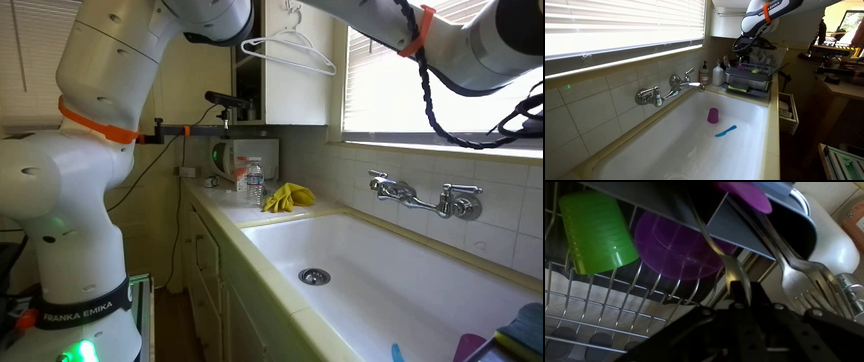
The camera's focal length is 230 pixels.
more distant of the spot at pixel (794, 194) / the spot at pixel (548, 188) = The spot at pixel (548, 188)
nearer to lens (the forks near (795, 281) / the dish near (675, 251)) = The forks
camera range to the rounded utensil near (747, 194) = 14.5 cm
depth reading for the spoon near (735, 273) = 16.9 cm
